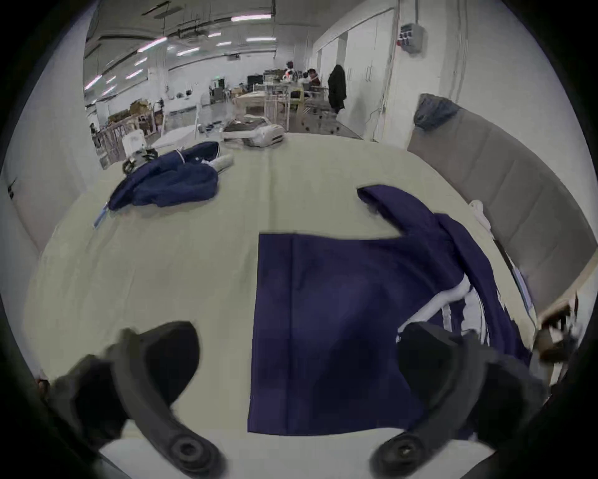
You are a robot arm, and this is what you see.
point (287, 222) camera range - 33.3cm
point (310, 114)/point (383, 194) farther from lens - point (310, 114)
distance camera to point (169, 165) - 38.3cm
lens-to-point (217, 387) distance - 14.7cm
camera depth of point (423, 202) - 44.5cm
distance from camera to point (386, 194) - 36.7cm
